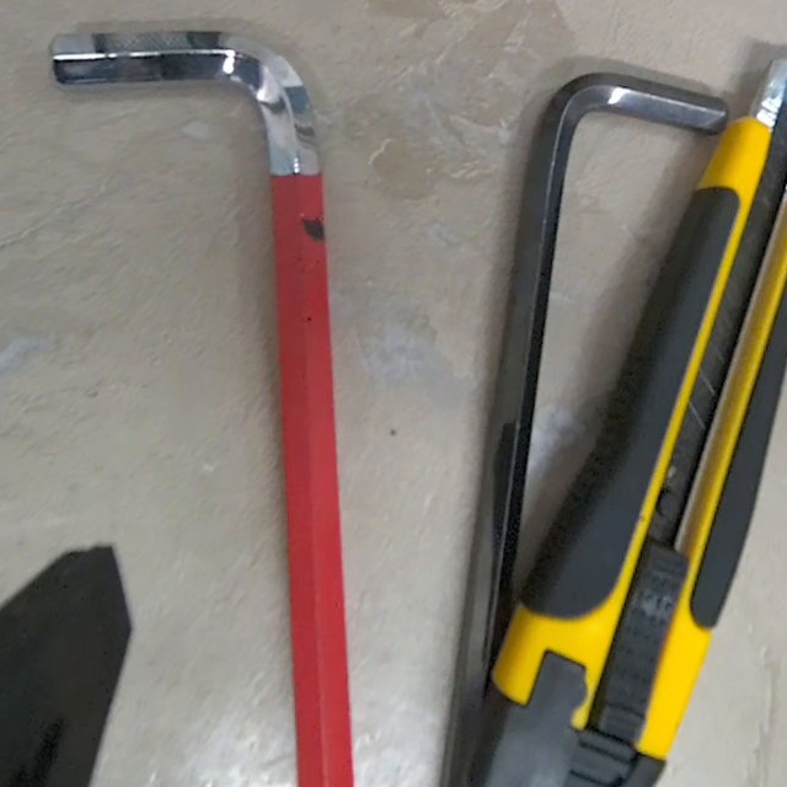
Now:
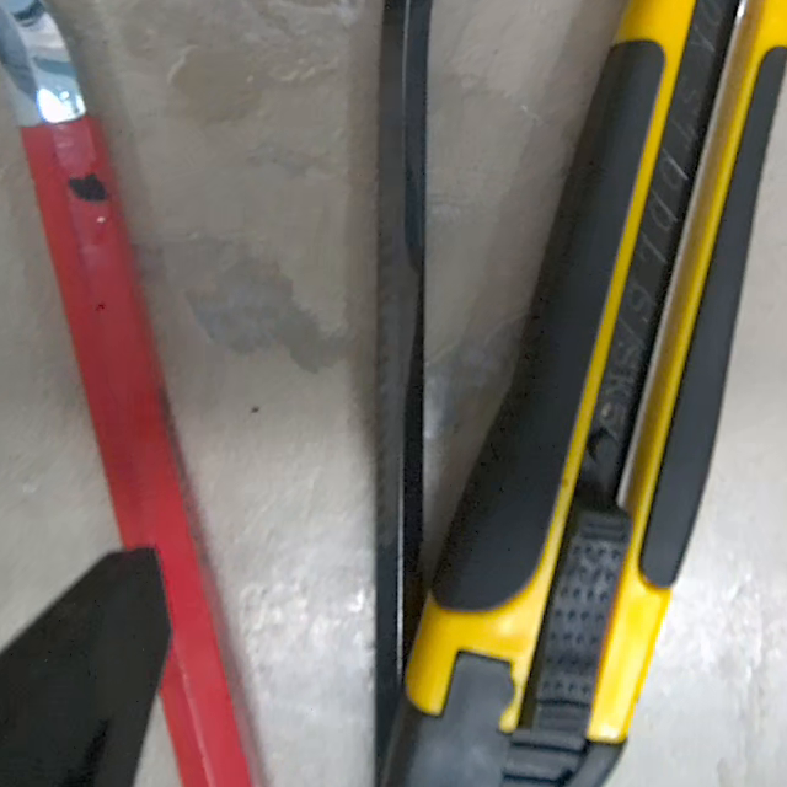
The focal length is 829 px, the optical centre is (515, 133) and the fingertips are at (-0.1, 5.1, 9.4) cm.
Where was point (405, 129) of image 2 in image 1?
[544, 224]
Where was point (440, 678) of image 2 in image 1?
[528, 671]
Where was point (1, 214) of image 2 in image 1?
[231, 241]
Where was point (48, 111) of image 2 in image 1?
[297, 165]
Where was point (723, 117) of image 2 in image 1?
[775, 256]
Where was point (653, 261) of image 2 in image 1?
[714, 359]
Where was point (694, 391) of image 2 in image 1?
[741, 466]
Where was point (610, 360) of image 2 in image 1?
[680, 430]
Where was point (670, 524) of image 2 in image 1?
[716, 574]
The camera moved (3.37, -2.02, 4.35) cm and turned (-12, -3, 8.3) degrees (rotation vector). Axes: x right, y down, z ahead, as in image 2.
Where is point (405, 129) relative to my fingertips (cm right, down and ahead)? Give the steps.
In image 1: (544, 224)
Lens distortion: small
Corrected for the turn = (544, 224) rotated by (12, 3, -8.3) degrees = (588, 42)
Disparity in x = 588 - 405 = 183 px
Pixels from centre = 588 - 515 = 73 px
Depth = (focal length * move right - pixels from centre * move ahead) / disparity = (829 * 3.37 - 73 * 4.35) / 183 = (2793.73 - 317.55) / 183 = 2476.18 / 183 = 13.5 cm
Right of the camera = (x - centre x) * depth / focal length = (405 - 515) * 13.5 / 829 = -1.8 cm
Down from the camera = (y - centre y) * depth / focal length = (129 - 133) * 13.5 / 829 = -0.1 cm
Offset = (right, down, depth) - fingertips = (-1.8, -0.1, 13.5) - (-0.1, 5.1, 9.4) = (-1.7, -5.2, 4.1) cm
Is that point where the fingertips would close? no
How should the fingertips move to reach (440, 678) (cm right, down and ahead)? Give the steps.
In image 1: (528, 671)
Lens distortion: small
Corrected for the turn = (528, 671) rotated by (12, 3, -8.3) degrees = (626, 444)
Disparity in y = 444 - 678 = -234 px
Pixels from centre = 444 - 133 = 311 px
Depth = (focal length * move down - pixels from centre * move ahead) / disparity = (829 * (-2.02) - 311 * 4.35) / (-234) = (-1674.58 - 1352.85) / (-234) = -3027.43 / (-234) = 12.9 cm
Right of the camera ≈ -1.2 cm
Down from the camera ≈ 8.0 cm
Offset = (right, down, depth) - fingertips = (-1.2, 8.0, 12.9) - (-0.1, 5.1, 9.4) = (-1.1, 2.9, 3.5) cm
Is that point where the fingertips would close? no
